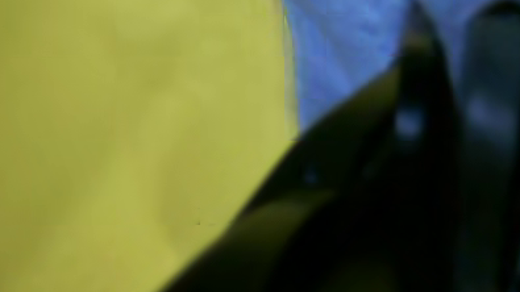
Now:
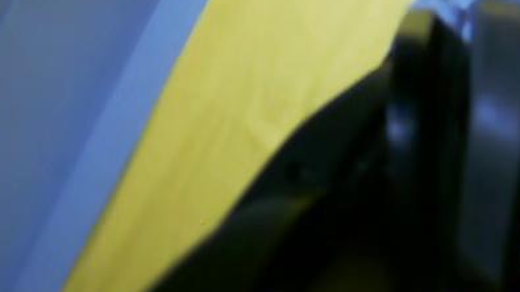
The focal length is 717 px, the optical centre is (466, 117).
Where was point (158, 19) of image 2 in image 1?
out of view
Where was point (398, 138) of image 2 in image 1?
on the gripper
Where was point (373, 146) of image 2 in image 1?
on the gripper
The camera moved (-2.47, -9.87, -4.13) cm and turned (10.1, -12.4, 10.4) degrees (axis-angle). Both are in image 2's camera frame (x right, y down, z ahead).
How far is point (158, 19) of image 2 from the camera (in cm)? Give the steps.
Same point in image 1: out of view, so can't triangulate
Estimated depth ≈ 54.7 cm
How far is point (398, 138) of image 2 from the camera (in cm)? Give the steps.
Same point in image 1: it moves with the camera, so can't triangulate
Estimated depth ≈ 9.4 cm
